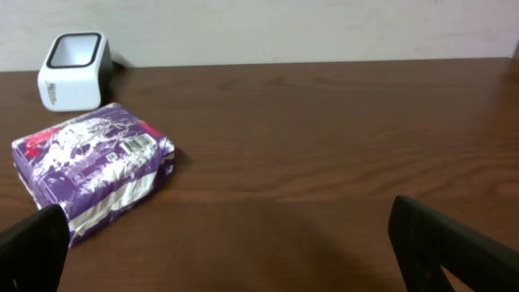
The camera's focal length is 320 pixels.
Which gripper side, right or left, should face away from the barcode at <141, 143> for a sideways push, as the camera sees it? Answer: right
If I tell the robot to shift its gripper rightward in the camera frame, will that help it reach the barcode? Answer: no
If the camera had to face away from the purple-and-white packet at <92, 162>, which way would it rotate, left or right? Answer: right
